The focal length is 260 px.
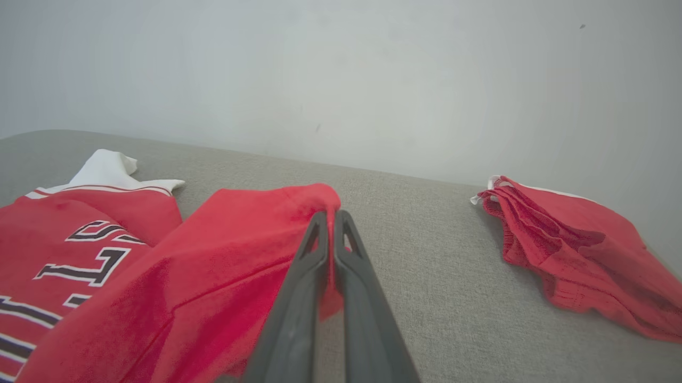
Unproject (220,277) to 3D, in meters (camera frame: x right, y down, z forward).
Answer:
(-0.064, 0.034, 0.135)

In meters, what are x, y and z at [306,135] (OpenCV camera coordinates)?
(-0.073, -0.154, 0.526)

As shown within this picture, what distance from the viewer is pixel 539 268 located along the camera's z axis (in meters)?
0.199

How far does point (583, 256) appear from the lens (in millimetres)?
189

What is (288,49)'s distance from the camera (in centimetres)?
44.9

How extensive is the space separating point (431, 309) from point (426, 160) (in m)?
0.365

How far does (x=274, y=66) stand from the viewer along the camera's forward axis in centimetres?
46.9

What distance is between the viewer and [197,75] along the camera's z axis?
1.658ft

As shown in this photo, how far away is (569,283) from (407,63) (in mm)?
384

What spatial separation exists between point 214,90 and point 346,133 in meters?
0.278

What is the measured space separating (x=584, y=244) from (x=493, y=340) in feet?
0.322

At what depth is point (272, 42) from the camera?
44.8 centimetres

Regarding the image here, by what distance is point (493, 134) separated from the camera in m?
0.452

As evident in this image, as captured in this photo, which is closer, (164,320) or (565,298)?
(164,320)

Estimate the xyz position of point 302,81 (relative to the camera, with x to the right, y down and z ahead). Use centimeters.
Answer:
(-7.3, -23.8, 47.2)

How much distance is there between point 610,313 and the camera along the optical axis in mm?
187

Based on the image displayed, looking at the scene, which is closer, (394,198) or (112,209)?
(112,209)

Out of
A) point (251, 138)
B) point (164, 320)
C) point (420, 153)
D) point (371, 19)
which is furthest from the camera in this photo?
point (251, 138)

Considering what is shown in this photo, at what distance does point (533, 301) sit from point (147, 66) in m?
0.735

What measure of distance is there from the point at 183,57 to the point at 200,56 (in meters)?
0.039

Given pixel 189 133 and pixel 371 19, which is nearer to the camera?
pixel 371 19

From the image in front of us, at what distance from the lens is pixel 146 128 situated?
0.593m

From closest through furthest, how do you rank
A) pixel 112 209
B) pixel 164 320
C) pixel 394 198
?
pixel 164 320 < pixel 112 209 < pixel 394 198
